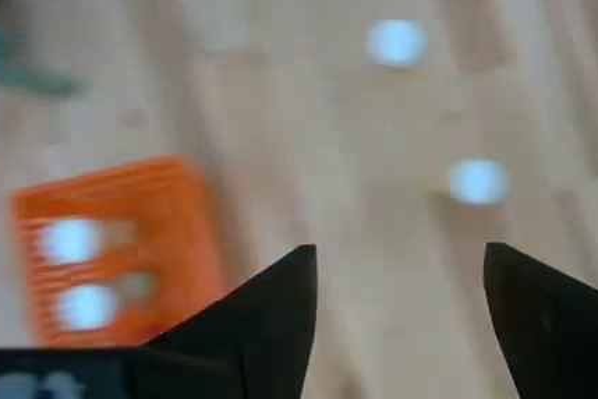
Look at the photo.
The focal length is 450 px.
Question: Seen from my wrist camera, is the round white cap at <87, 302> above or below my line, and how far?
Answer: down 96 mm

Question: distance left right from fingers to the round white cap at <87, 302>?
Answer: left 171 mm

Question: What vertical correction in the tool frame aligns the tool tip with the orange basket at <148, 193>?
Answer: down 58 mm

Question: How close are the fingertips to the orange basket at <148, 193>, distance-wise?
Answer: about 264 mm

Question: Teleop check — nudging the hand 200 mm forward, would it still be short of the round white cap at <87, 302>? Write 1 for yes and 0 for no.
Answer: 0

